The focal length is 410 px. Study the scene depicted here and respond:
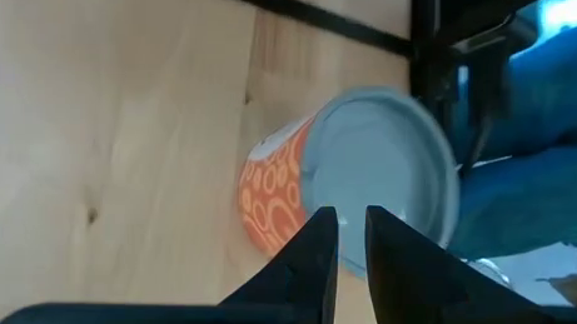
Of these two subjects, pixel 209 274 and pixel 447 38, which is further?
pixel 447 38

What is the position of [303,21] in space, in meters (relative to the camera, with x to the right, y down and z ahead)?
(0.008, -0.069, 0.198)

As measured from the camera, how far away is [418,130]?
144 mm

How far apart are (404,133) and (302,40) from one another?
0.262 ft

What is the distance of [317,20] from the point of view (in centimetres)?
20.2

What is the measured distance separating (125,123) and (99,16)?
0.042 meters

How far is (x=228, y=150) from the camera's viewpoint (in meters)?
0.170

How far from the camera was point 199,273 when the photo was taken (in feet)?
0.515

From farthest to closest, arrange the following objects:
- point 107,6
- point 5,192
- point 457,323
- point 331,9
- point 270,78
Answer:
point 331,9 → point 270,78 → point 107,6 → point 5,192 → point 457,323

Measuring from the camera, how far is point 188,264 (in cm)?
15.6

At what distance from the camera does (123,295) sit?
0.474 ft

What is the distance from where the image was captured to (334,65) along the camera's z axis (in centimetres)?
20.2

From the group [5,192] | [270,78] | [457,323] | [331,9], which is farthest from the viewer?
[331,9]

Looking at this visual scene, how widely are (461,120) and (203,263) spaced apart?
0.147 meters

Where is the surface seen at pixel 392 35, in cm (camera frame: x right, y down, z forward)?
(5.9, -7.1, 22.4)

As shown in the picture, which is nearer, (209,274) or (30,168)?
(30,168)

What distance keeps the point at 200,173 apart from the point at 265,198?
0.036 metres

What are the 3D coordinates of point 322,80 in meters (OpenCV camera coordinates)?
(0.017, -0.040, 0.198)

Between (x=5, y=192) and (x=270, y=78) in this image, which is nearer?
(x=5, y=192)

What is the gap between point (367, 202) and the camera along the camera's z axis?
0.134m

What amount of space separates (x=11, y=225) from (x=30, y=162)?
2.1 cm

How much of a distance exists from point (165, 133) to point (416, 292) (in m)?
0.121

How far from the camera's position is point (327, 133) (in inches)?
5.04
